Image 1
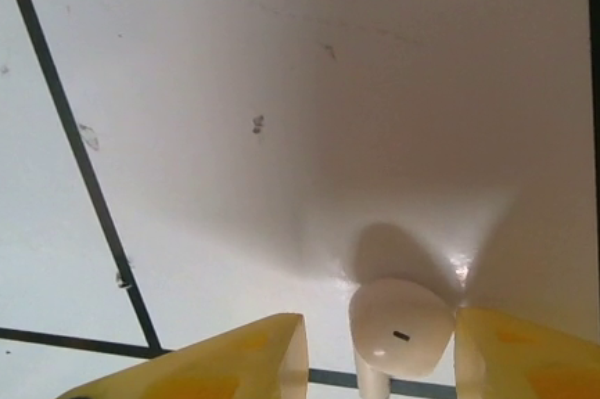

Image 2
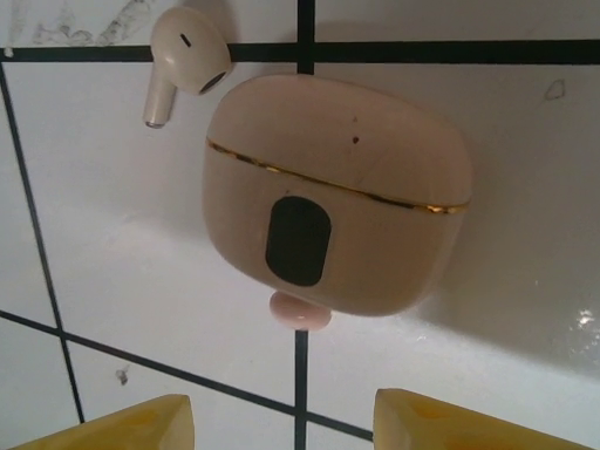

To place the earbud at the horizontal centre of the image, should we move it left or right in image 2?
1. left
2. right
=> 2
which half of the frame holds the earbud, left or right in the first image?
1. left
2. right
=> 2
